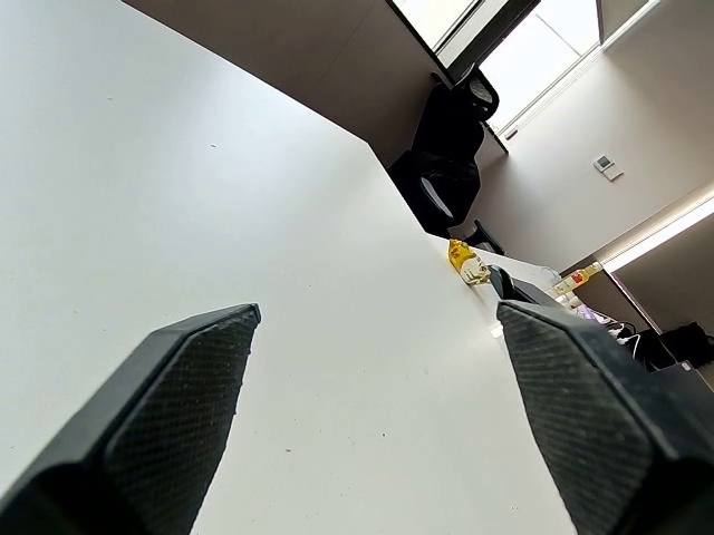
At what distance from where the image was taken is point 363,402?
0.841 feet

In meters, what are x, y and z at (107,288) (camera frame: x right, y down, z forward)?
(-0.134, -0.001, 0.174)

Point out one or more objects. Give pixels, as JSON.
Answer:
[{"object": "pale wall", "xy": [658, 89]}, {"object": "bright window", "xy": [533, 55]}, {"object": "black office chair", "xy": [452, 139]}]

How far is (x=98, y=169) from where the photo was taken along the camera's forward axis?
0.210 m

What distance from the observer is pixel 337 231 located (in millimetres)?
383

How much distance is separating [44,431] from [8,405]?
0.016 m

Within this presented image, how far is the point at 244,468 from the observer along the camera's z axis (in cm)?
16.9

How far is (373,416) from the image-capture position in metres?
0.256

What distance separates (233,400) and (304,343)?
0.531ft

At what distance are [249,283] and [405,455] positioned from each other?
17.3cm

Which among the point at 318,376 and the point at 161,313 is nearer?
the point at 161,313

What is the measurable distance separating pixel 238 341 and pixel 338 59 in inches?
51.21

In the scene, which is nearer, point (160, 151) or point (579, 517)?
point (579, 517)

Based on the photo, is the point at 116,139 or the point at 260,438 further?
the point at 116,139

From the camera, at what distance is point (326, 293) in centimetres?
30.2

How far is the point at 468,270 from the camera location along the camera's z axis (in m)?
0.603

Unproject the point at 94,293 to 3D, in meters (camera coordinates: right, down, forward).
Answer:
(-0.136, 0.002, 0.168)

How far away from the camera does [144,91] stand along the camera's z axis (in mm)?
286
